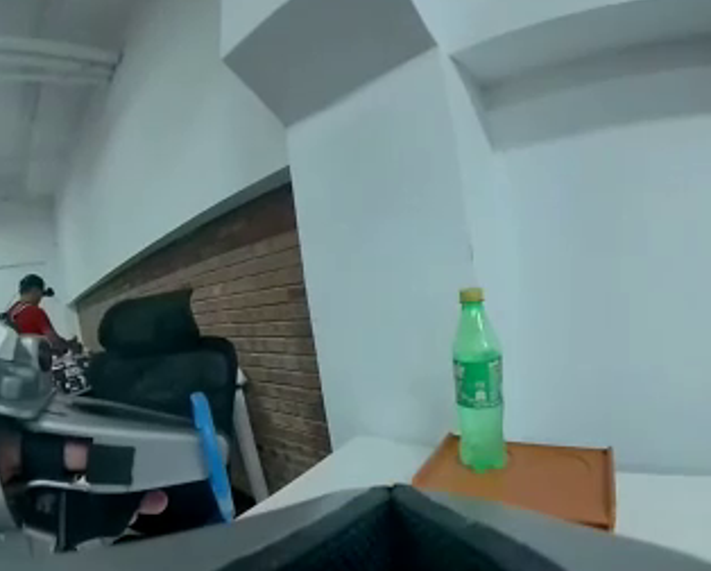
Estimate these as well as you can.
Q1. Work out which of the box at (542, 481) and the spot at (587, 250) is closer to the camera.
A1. the box at (542, 481)

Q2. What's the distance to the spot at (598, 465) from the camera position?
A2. roughly 32.4 centimetres

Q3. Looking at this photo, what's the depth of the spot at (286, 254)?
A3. roughly 111.3 centimetres

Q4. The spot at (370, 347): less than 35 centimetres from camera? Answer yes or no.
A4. no

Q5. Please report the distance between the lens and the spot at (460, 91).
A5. roughly 56.0 centimetres

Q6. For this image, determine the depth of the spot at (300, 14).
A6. roughly 53.9 centimetres

